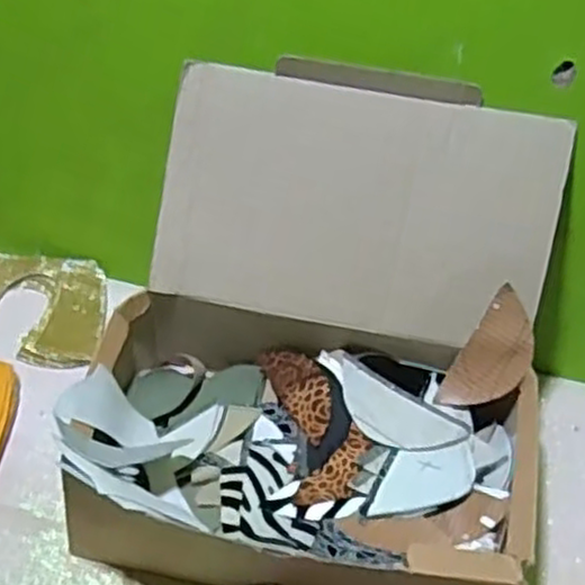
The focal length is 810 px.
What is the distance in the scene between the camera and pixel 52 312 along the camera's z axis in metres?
0.78

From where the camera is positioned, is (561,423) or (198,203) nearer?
(198,203)

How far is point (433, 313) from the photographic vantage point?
0.66m

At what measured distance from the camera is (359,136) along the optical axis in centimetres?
65.2

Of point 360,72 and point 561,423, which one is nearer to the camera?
point 360,72

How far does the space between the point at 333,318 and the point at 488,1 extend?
274 mm

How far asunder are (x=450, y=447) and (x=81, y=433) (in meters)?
0.28

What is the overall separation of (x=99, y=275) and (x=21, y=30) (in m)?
0.24

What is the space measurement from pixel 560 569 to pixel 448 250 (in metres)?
0.27

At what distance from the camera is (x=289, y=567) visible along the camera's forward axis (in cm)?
56.1

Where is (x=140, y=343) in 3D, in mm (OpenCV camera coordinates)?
(-134, 45, 709)

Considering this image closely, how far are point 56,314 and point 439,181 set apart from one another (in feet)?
1.26

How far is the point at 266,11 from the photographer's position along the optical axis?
64.2 centimetres

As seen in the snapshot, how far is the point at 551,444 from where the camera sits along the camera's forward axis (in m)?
0.72

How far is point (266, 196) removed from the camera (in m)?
0.67

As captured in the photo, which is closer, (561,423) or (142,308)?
(142,308)

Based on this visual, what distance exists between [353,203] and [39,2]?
0.31 meters

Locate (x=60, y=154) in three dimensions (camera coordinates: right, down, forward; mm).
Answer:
(-221, -131, 764)

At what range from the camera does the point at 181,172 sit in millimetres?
653

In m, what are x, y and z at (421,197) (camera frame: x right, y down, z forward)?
(0.104, -0.076, 0.650)

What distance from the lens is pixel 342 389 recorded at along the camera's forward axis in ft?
2.17
